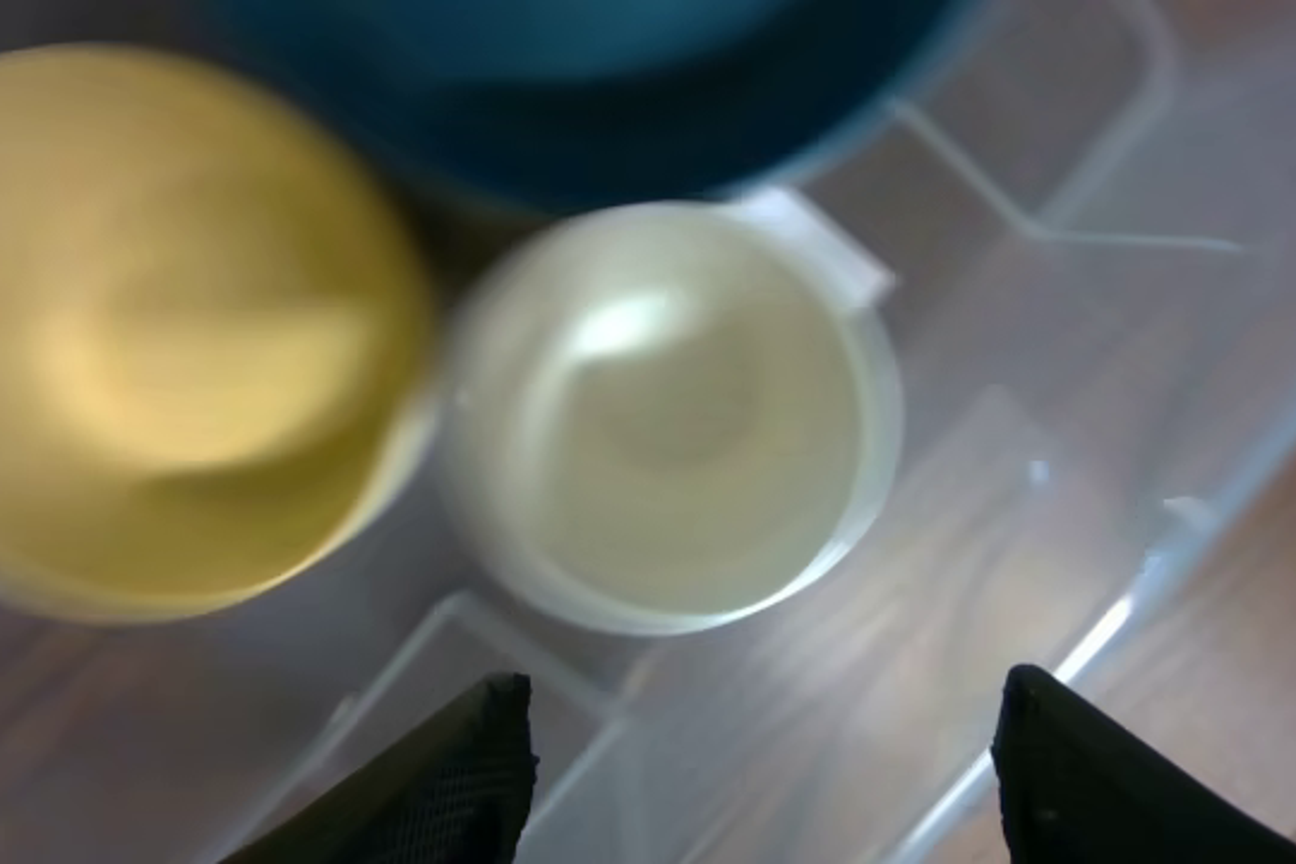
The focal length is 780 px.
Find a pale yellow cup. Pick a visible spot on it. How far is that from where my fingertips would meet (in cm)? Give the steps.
Where the fingertips would meet: pixel (738, 709), depth ≈ 9.5 cm
Pale yellow cup: pixel (205, 315), depth ≈ 20.5 cm
Ahead = object depth - fingertip depth = 20.5 - 9.5 = 11.0 cm
Right of the fingertips ≈ -14.3 cm
Down from the fingertips ≈ -6.5 cm
Total distance = sqrt(ahead^2 + right^2 + down^2) = sqrt(11.0^2 + (-14.3)^2 + (-6.5)^2) = 19.2 cm
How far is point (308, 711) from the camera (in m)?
0.251
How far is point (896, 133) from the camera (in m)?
0.241
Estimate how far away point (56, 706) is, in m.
0.243
